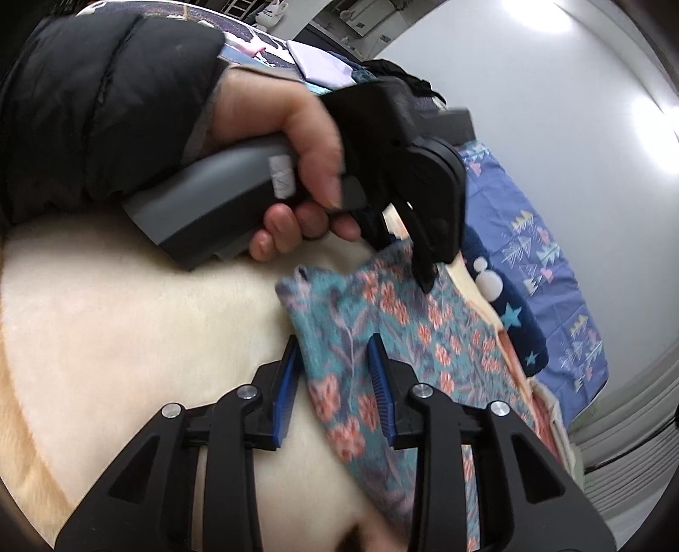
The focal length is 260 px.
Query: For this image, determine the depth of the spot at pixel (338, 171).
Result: about 4.6 inches
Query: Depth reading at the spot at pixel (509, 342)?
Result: about 15.1 inches
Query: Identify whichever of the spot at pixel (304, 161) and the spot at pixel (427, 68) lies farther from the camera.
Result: the spot at pixel (427, 68)
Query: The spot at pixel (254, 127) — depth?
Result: about 3.7 inches
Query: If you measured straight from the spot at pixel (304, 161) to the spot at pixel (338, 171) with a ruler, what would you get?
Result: about 0.7 inches
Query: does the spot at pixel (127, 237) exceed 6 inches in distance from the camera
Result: no
